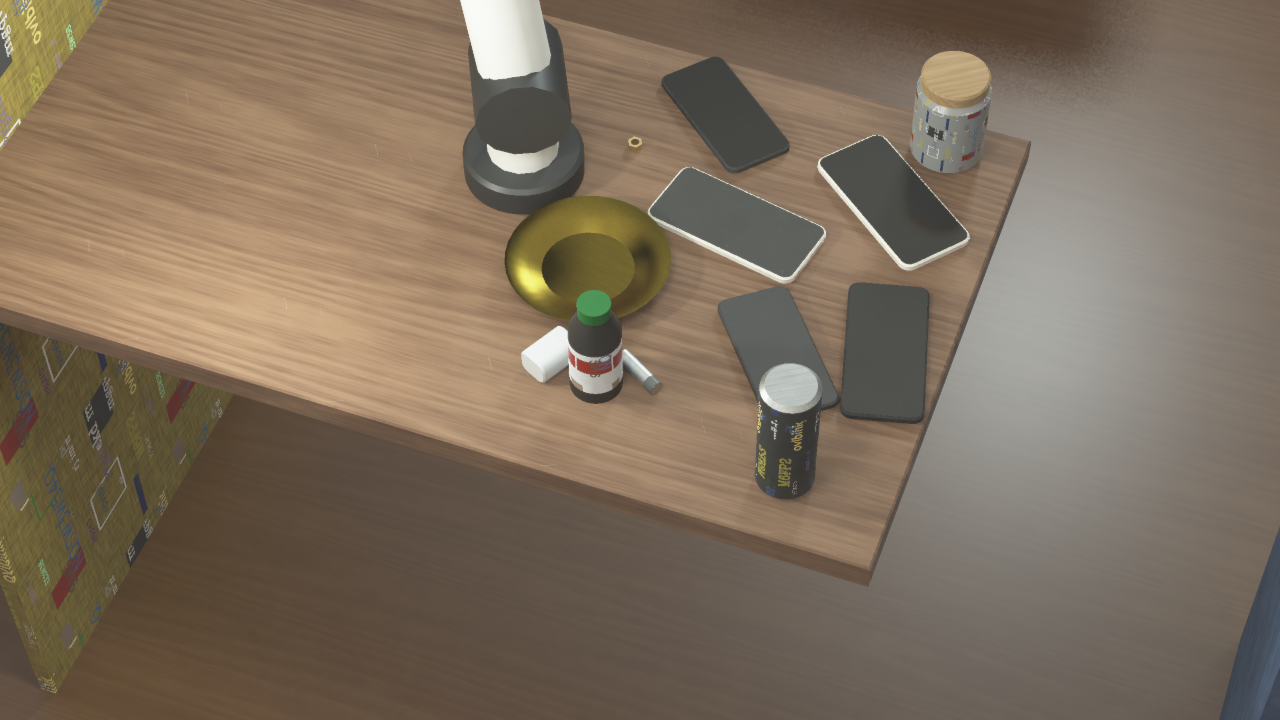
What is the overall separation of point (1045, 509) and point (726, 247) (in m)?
0.893

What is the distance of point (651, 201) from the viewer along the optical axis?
2.388 metres

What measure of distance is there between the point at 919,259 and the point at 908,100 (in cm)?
121.3

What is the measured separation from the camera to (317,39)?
2526 mm

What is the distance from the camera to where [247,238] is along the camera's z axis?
236.1 centimetres

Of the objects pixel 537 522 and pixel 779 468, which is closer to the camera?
pixel 779 468

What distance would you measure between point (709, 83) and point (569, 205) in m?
0.217

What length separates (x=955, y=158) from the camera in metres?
2.384

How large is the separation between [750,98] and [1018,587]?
837 millimetres

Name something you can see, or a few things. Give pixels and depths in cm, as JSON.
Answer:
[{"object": "phone", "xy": [737, 225], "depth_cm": 235.7}, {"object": "plate", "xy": [587, 255], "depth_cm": 234.0}]

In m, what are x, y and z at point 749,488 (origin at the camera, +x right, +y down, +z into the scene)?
(0.096, 0.113, 2.179)

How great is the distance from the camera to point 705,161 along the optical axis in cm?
241.9

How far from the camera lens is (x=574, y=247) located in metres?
2.347

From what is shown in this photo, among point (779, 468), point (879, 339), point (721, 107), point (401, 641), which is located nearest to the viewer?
point (779, 468)

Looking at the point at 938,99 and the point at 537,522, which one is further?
the point at 537,522

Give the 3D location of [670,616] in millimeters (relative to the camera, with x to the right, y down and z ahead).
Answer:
(37, 308, 2979)

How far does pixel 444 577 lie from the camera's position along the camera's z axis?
301.5 centimetres

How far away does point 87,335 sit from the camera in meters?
2.296
